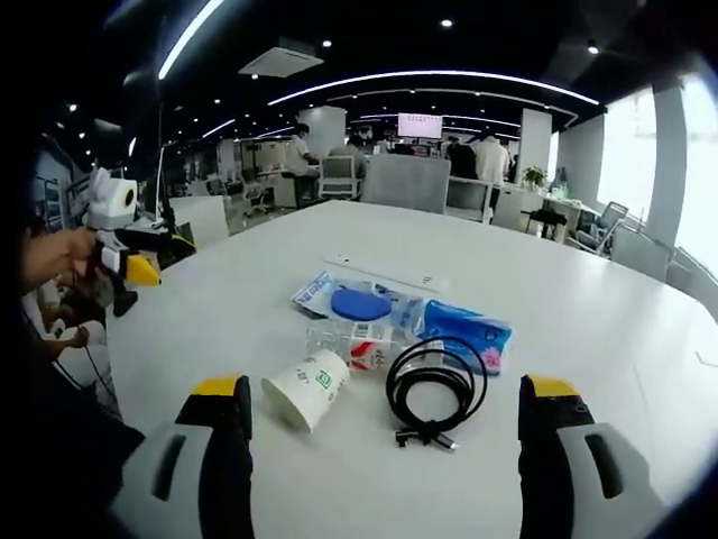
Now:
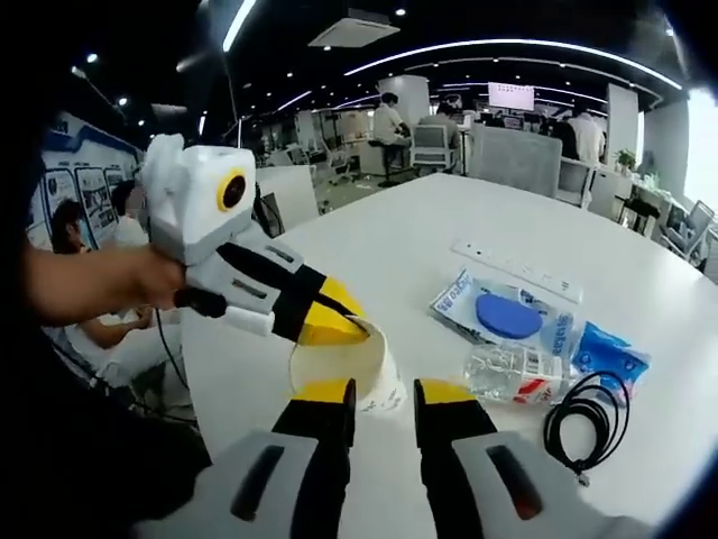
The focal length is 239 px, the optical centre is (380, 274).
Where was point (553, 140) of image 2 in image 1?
[443, 162]
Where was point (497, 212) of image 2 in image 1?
[376, 229]
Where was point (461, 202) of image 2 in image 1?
[345, 223]
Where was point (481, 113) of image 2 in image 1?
[396, 144]
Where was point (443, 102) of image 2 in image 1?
[355, 134]
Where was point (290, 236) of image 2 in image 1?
[195, 257]
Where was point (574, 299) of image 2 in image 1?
[435, 289]
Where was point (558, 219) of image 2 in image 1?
[438, 229]
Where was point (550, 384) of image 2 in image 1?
[379, 346]
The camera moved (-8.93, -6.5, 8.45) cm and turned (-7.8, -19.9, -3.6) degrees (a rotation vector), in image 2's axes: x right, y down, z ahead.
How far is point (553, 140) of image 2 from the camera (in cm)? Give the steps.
Match in image 1: (443, 162)
Lens distortion: too large to triangulate
Estimated depth ≈ 73.9 cm
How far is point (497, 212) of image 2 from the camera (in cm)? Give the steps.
Match in image 1: (376, 229)
Lens distortion: too large to triangulate
Estimated depth ≈ 65.4 cm
